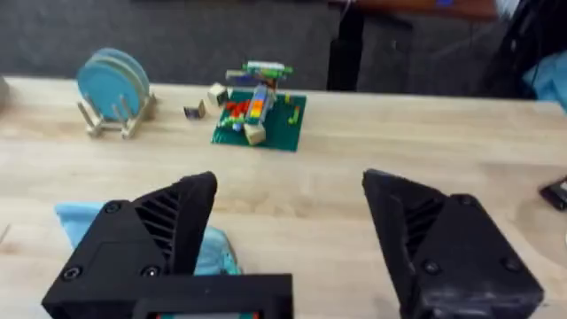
Q: distance between the surface at (x=25, y=33) and the surface at (x=333, y=59), in m? No need to be exact. Use a full sentence. The segment joining the surface at (x=25, y=33) and the surface at (x=333, y=59) has a length of 2.8 m.
Is the surface at (x=481, y=66) more than 1.2 m from where the picture was taken? Yes
Please tell me the depth of the surface at (x=283, y=181) as seen from the camera. [m] No need to be exact. Use a full sentence. As far as I can tell, the surface at (x=283, y=181) is 0.5 m from the camera.
Any idea how far the surface at (x=481, y=66) is from the surface at (x=283, y=181), in m? No need to be exact. Use a full sentence. The surface at (x=481, y=66) and the surface at (x=283, y=181) sit about 2.3 m from each other.
Distance of the surface at (x=25, y=33) from the lens, in m? No need to be exact. Use a full sentence. The distance between the lens and the surface at (x=25, y=33) is 2.7 m.
